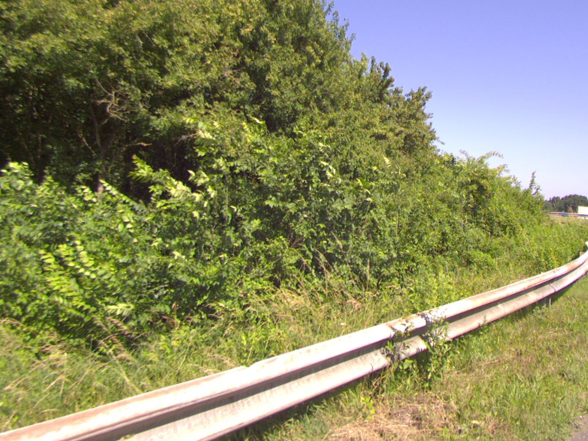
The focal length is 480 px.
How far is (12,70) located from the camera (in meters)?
8.03

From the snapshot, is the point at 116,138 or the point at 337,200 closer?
the point at 337,200

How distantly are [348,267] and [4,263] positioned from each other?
4.48 m

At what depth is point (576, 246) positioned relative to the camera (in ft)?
37.4

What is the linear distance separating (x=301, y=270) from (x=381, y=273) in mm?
1923

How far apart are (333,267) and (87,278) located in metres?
3.48

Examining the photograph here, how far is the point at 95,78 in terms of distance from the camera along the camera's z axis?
7.56 m

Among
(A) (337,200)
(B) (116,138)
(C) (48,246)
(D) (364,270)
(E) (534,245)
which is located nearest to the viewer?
(C) (48,246)

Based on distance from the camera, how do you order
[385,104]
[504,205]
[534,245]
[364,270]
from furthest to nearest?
1. [385,104]
2. [504,205]
3. [534,245]
4. [364,270]

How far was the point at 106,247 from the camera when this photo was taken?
566 centimetres

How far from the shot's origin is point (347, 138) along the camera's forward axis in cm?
1006

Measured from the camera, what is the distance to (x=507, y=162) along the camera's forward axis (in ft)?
80.6

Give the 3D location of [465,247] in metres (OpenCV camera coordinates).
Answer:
(4.13, 0.64, 11.26)

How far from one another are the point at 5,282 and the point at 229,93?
18.9 ft

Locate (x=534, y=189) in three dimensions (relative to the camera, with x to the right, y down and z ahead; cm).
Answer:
(1191, -147, 2279)

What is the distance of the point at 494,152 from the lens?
2527cm

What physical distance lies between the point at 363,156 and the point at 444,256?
3.72 meters

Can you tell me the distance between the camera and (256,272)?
6.57 metres

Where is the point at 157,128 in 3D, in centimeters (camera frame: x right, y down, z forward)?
(-225, -147, 808)

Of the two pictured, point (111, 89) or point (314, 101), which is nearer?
point (111, 89)

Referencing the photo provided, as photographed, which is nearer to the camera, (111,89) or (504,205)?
(111,89)

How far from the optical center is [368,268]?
285 inches

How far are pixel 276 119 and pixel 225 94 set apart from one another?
101 inches
